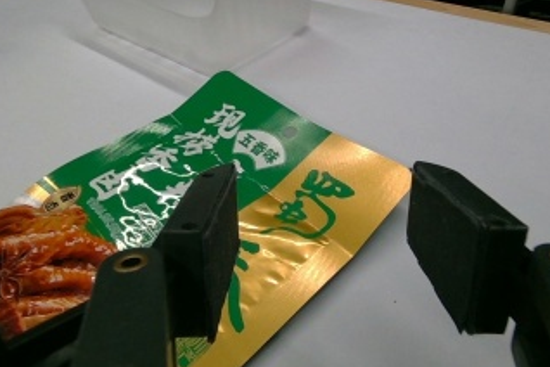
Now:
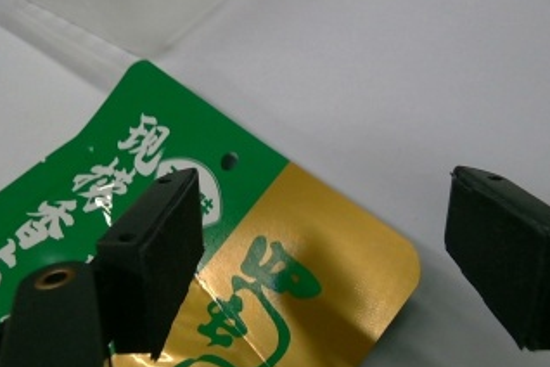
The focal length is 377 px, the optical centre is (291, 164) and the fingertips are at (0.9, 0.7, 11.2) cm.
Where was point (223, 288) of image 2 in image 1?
[290, 196]
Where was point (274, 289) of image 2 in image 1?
[324, 195]
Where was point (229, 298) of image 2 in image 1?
[293, 201]
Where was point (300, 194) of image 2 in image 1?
[339, 148]
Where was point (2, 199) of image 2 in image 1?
[121, 144]
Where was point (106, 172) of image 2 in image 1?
[195, 136]
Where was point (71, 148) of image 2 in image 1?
[168, 120]
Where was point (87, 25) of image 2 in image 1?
[168, 50]
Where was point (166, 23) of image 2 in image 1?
[236, 55]
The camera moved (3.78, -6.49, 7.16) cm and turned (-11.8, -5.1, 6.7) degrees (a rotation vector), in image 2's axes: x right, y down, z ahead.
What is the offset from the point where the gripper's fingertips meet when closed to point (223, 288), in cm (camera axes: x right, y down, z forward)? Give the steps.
Match in image 1: (290, 196)
Lens distortion: small
Corrected for the turn = (290, 196) rotated by (11.8, 5.1, -6.7) degrees = (323, 116)
Parallax in y = 116 - 288 = -172 px
Pixels from centre = 116 - 164 = -48 px
Depth = (focal length * move down - pixels from centre * move ahead) / parallax = (377 * (-6.49) - (-48) * 7.16) / (-172) = (-2446.73 - (-343.68)) / (-172) = -2103.05 / (-172) = 12.2 cm
Right of the camera = (x - centre x) * depth / focal length = (223 - 291) * 12.2 / 377 = -2.2 cm
Down from the camera = (y - centre y) * depth / focal length = (288 - 164) * 12.2 / 377 = 4.0 cm
From the fingertips = (right, down, depth) - fingertips = (-2.2, 4.0, 12.2) - (0.9, 0.7, 11.2) = (-3.1, 3.3, 1.0) cm
Between the fingers? no
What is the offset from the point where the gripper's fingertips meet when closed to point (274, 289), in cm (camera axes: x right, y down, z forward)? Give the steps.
Match in image 1: (324, 195)
Lens distortion: small
Corrected for the turn = (324, 195) rotated by (11.8, 5.1, -6.7) degrees = (357, 111)
Parallax in y = 111 - 289 = -178 px
Pixels from centre = 111 - 164 = -53 px
Depth = (focal length * move down - pixels from centre * move ahead) / parallax = (377 * (-6.49) - (-53) * 7.16) / (-178) = (-2446.73 - (-379.48)) / (-178) = -2067.25 / (-178) = 11.6 cm
Right of the camera = (x - centre x) * depth / focal length = (274 - 291) * 11.6 / 377 = -0.5 cm
Down from the camera = (y - centre y) * depth / focal length = (289 - 164) * 11.6 / 377 = 3.8 cm
From the fingertips = (right, down, depth) - fingertips = (-0.5, 3.8, 11.6) - (0.9, 0.7, 11.2) = (-1.4, 3.1, 0.4) cm
Between the fingers? no
